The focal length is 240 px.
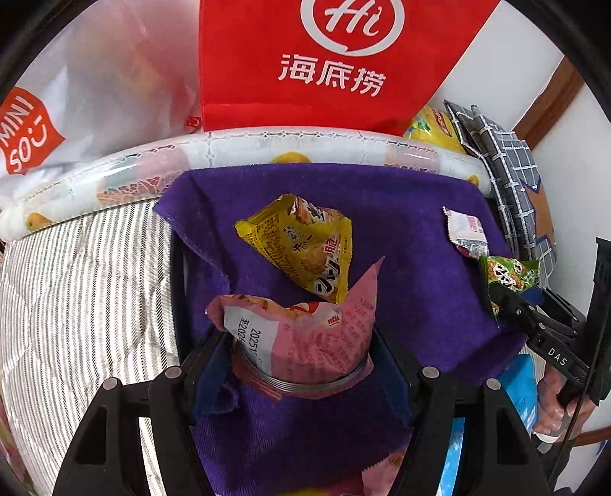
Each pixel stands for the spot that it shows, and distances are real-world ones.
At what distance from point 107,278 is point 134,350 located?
62 millimetres

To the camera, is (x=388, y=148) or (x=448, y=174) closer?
(x=388, y=148)

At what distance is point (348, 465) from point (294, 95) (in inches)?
11.82

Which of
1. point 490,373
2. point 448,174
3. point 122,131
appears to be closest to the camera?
point 122,131

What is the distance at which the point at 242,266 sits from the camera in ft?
0.521

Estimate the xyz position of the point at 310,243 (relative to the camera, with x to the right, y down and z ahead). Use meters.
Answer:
(0.005, -0.012, 0.131)

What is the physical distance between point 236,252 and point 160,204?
64mm

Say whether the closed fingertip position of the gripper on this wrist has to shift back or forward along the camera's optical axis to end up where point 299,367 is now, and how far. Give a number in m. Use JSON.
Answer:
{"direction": "back", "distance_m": 0.048}

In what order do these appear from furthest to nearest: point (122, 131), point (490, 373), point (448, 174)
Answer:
point (448, 174) → point (490, 373) → point (122, 131)

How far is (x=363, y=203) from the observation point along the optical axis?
0.658ft

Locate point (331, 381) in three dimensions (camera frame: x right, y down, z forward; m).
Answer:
(0.012, 0.046, 0.085)

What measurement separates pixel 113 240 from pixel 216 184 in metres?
0.103

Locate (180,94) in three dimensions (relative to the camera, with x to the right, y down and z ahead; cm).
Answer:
(-12.3, -17.3, 16.7)

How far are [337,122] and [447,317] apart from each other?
0.705 ft

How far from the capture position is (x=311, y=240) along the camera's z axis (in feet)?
0.423

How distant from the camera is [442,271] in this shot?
0.198m

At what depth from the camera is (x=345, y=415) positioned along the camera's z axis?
0.135 meters

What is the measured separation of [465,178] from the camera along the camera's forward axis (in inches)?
8.97

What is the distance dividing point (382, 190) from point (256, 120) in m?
0.135

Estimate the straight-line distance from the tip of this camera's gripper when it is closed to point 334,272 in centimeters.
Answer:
4.0

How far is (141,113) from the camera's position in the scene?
5.14 inches

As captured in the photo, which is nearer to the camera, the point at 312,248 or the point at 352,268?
the point at 312,248

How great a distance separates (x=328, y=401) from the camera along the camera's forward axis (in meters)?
0.136

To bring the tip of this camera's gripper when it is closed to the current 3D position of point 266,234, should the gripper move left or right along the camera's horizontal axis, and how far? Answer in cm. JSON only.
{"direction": "left", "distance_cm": 2.0}

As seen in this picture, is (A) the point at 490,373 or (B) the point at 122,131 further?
(A) the point at 490,373

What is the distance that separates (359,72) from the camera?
0.489ft

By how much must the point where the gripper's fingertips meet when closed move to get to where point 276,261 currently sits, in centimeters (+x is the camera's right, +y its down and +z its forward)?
(-1.6, -3.7, 1.8)
